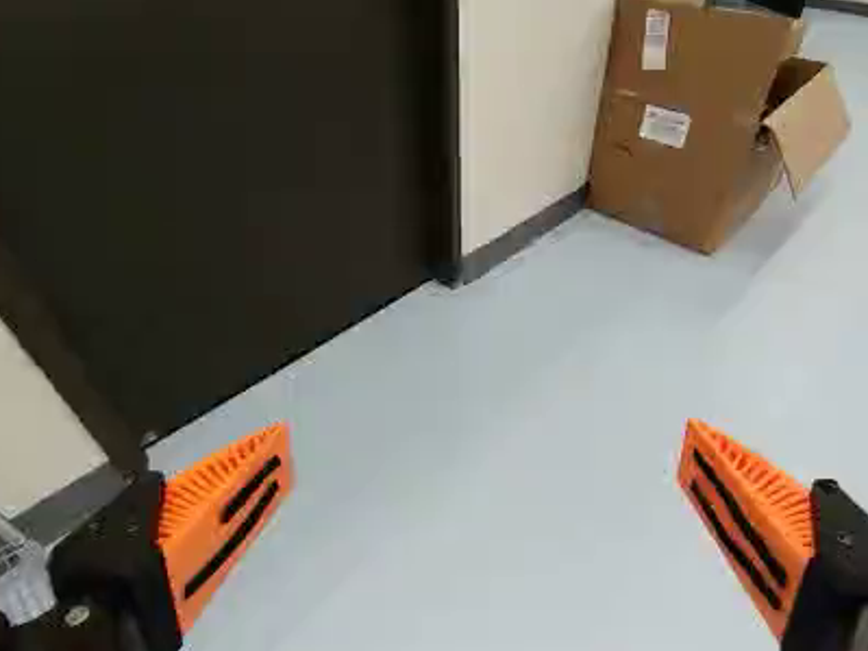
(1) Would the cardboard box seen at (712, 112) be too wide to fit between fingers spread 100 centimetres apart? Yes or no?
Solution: No.
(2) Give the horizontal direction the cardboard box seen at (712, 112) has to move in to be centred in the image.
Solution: Left.
